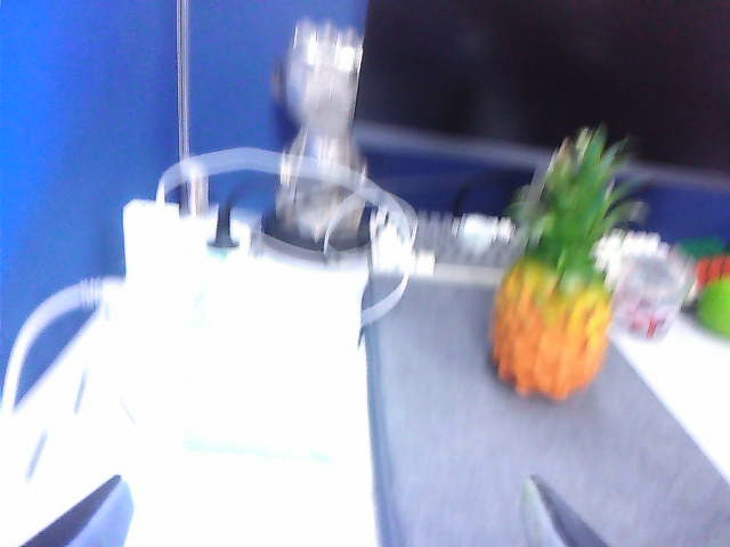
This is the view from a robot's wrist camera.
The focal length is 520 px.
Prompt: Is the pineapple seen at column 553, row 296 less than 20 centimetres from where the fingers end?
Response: No.

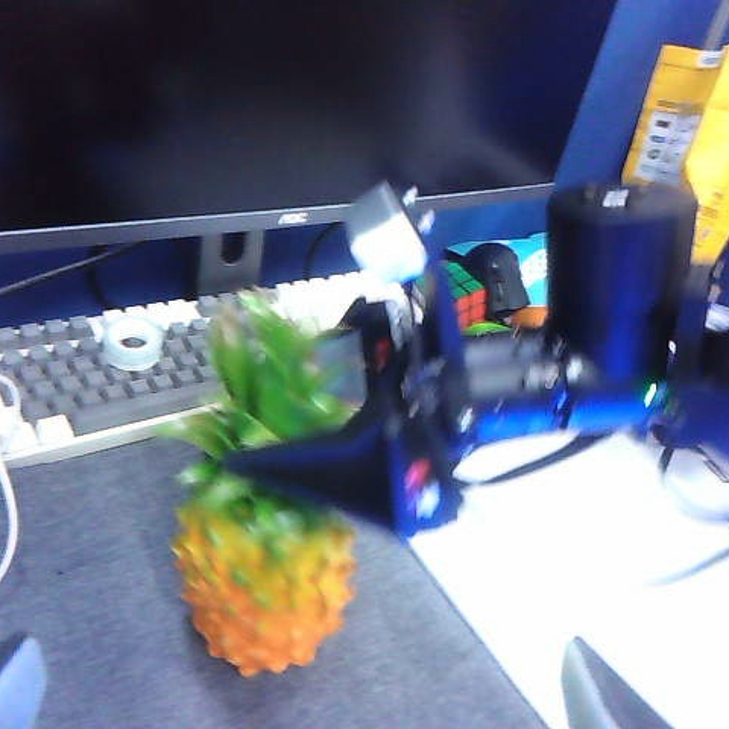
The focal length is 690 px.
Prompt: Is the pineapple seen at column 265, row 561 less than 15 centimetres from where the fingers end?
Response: No.

